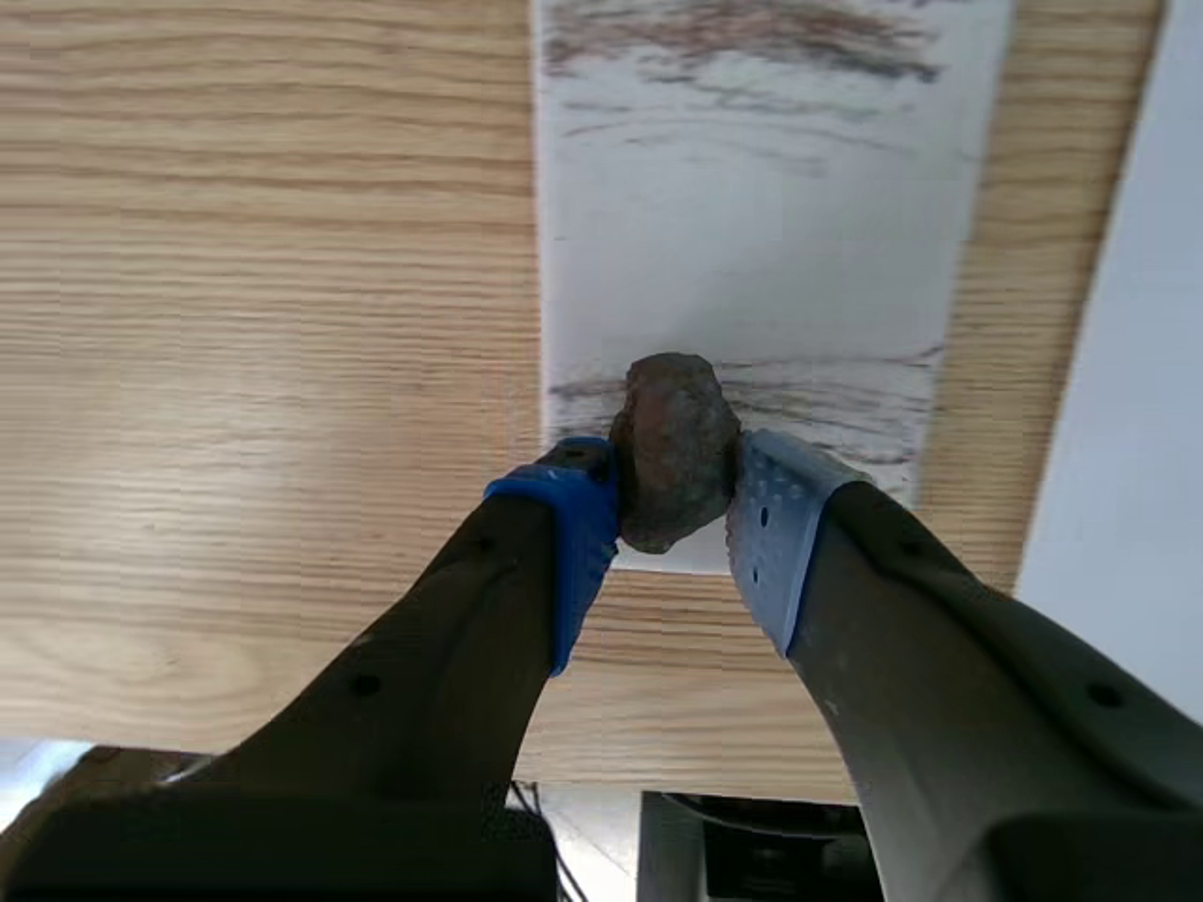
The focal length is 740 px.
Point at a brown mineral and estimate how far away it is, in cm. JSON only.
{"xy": [671, 451], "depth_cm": 12.4}
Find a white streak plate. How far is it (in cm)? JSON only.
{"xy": [758, 226], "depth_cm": 10.2}
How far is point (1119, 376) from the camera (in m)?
0.119
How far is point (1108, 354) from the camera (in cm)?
11.7
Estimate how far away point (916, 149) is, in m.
0.096
